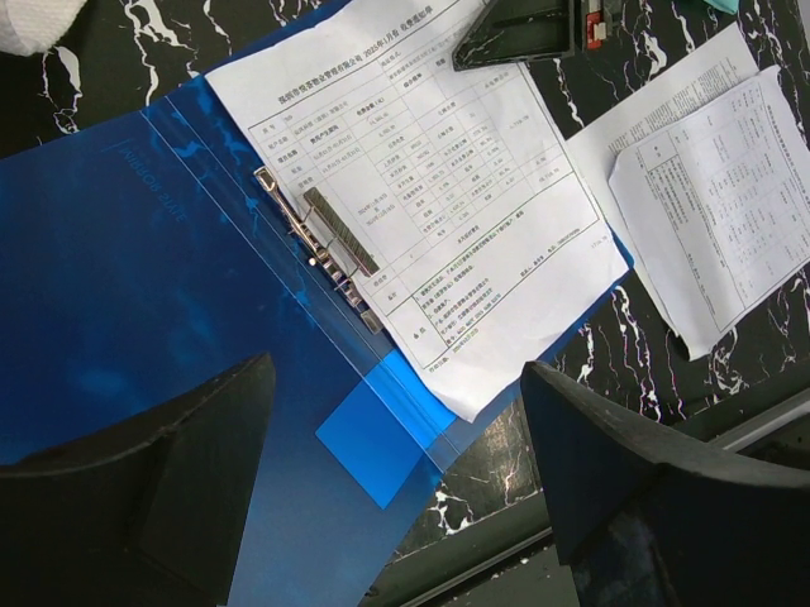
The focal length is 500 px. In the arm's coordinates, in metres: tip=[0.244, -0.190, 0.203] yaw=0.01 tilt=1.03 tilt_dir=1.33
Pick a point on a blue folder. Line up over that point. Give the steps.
Blue folder: pixel (153, 271)
Spot straight below the gripper: (291, 366)
Gap right in the picture ~ -0.085 m
Gap up in the picture ~ 0.057 m
Picture right, in the arm's axes = (cos(yaw), sin(yaw)) = (cos(0.01), sin(0.01)) = (1.000, 0.010)
Picture up, in the arm's axes = (-sin(yaw), cos(yaw)) = (-0.010, 1.000)
Move = gap right * picture right + gap up * picture up = -0.085 * (1.000, 0.010) + 0.057 * (-0.010, 1.000) = (-0.086, 0.056) m
New position = tip + move = (0.244, -0.190) + (-0.086, 0.056) = (0.158, -0.134) m
Length of the move = sqrt((-0.086)**2 + 0.056**2) = 0.103 m
Lined up before the move (within 0.02 m)? 0.103 >= 0.02, so no
